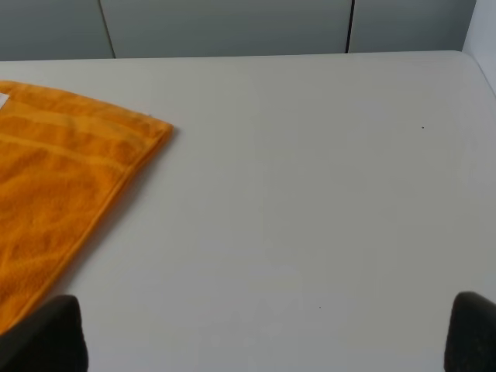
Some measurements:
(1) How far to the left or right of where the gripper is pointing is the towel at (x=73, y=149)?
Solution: 18.1 cm to the left
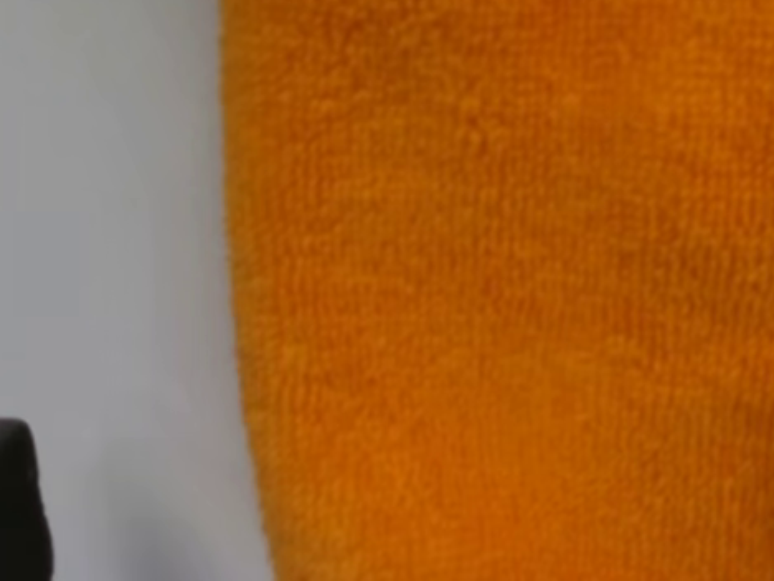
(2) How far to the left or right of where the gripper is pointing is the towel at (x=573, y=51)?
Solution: 1.8 cm to the right
